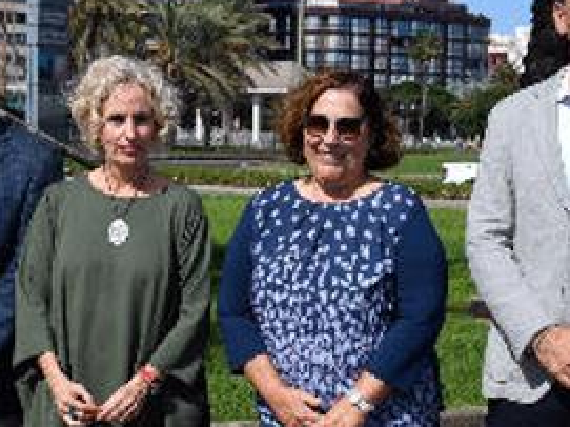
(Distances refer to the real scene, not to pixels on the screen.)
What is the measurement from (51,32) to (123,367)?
9449 mm

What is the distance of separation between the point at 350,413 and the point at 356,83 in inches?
33.6

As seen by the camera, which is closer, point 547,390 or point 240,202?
point 547,390

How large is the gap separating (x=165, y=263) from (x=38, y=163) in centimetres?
62

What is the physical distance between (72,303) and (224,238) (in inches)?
581

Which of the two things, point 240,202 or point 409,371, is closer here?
point 409,371

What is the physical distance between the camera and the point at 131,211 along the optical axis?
14.2 ft

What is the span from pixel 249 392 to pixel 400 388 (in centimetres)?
530

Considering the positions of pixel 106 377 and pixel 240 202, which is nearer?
pixel 106 377

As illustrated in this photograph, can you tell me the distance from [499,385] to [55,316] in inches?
45.8

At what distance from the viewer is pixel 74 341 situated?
4333 mm

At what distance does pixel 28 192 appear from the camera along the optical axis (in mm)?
4640

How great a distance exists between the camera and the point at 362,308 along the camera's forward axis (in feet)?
13.7

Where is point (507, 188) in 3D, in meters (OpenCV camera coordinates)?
(0.56, -0.06, 4.25)

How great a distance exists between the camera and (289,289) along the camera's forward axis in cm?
424

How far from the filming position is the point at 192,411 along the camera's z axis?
4349 mm

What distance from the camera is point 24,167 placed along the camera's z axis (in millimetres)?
4668

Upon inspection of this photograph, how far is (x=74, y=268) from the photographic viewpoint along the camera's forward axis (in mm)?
4327

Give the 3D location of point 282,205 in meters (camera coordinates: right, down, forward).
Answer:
(-0.01, -0.02, 4.32)

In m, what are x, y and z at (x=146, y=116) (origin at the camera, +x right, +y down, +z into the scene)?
(-0.37, -0.25, 4.38)

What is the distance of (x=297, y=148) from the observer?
437 cm
